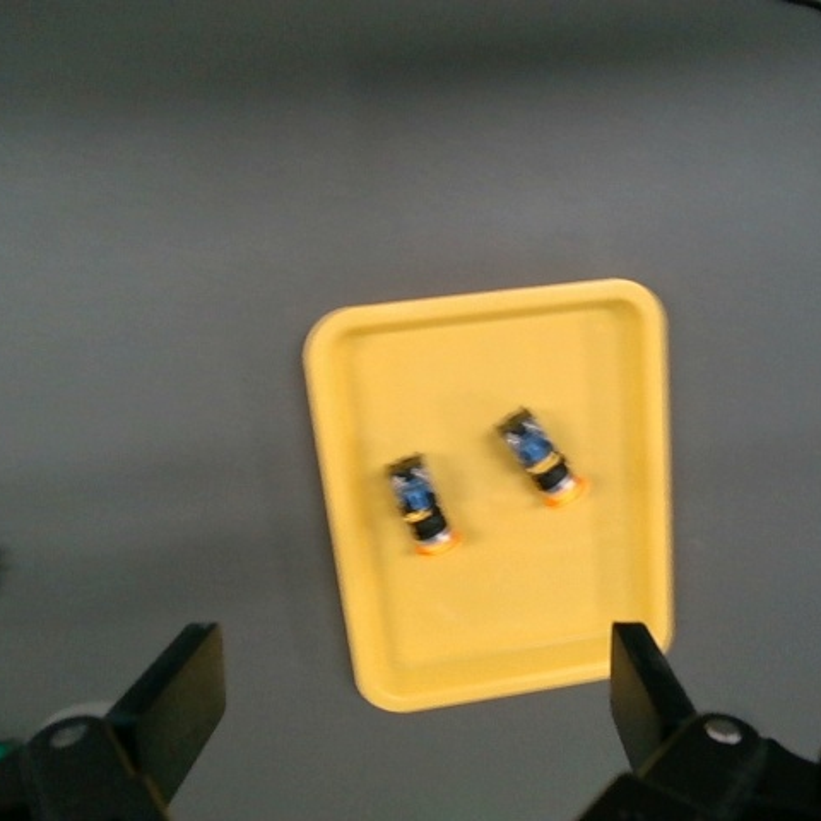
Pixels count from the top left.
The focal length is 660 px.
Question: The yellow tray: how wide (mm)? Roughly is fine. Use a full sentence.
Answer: The breadth of the yellow tray is about 267 millimetres.

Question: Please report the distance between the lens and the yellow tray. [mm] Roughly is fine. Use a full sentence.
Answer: The camera sees the yellow tray at a depth of 570 millimetres.

